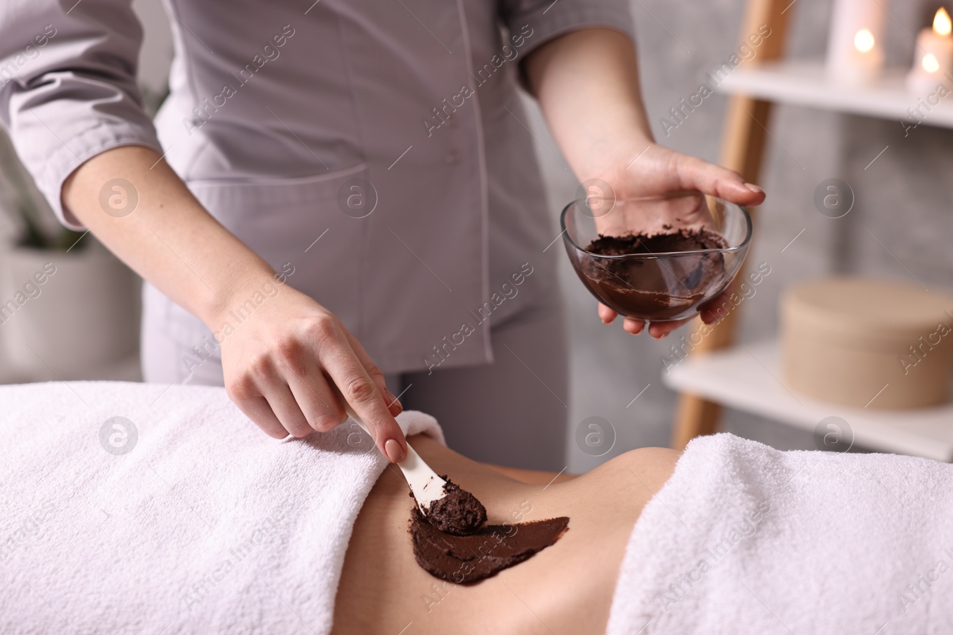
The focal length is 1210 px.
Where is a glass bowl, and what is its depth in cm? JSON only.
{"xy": [660, 247], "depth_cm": 86.8}
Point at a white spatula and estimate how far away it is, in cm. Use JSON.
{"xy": [413, 471], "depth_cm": 75.4}
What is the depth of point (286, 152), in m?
0.921
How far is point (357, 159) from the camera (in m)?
0.932
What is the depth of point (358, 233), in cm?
93.1
